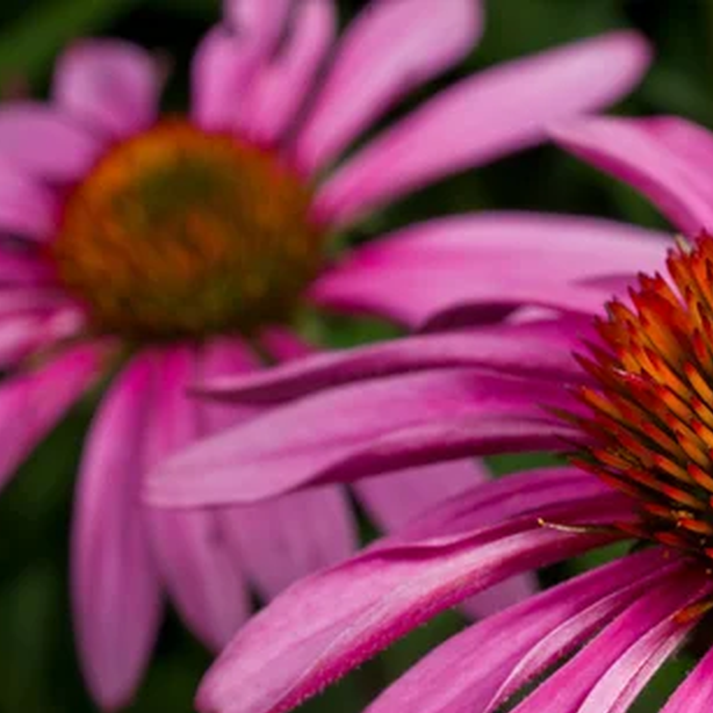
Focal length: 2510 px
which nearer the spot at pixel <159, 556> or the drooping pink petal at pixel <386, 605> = drooping pink petal at pixel <386, 605>
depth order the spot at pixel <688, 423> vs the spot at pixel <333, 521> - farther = spot at pixel <333, 521>
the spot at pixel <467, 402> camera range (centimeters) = 16.8
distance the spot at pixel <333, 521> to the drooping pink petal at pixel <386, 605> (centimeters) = 5.5
